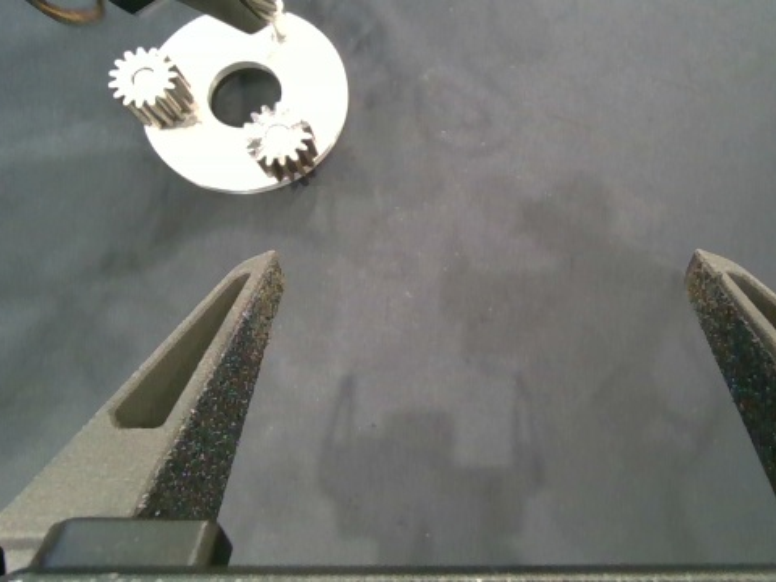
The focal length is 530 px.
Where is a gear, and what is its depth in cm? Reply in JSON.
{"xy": [149, 88], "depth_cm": 33.1}
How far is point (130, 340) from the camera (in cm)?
32.7
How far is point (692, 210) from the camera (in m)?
0.355
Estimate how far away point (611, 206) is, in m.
0.354
